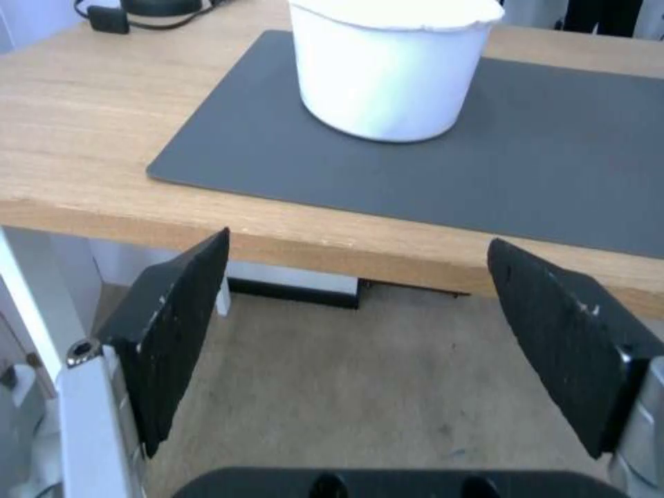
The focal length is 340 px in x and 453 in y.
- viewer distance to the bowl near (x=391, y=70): 30 cm.
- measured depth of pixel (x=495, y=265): 12 cm.
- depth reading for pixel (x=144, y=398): 8 cm.
